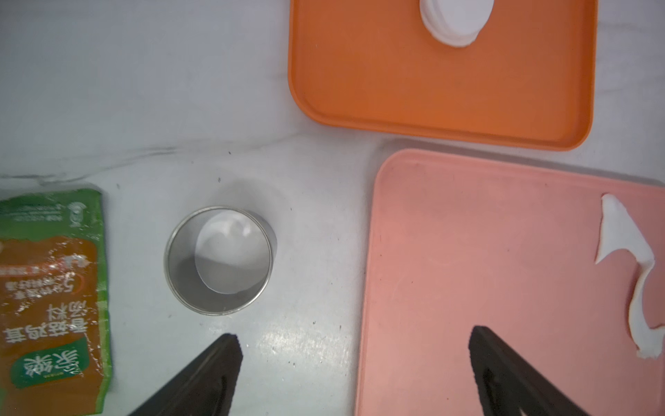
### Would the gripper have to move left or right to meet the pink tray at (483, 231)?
right

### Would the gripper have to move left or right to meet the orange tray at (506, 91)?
right

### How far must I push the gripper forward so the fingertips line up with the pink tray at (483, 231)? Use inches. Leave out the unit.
5.2

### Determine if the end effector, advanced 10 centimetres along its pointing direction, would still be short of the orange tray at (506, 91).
Yep

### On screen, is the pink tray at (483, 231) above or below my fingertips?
Above

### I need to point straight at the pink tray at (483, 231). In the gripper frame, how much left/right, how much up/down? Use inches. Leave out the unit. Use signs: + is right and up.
[5.6, -1.4]

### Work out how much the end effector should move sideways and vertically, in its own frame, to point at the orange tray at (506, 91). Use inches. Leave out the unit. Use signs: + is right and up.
[6.5, 3.1]

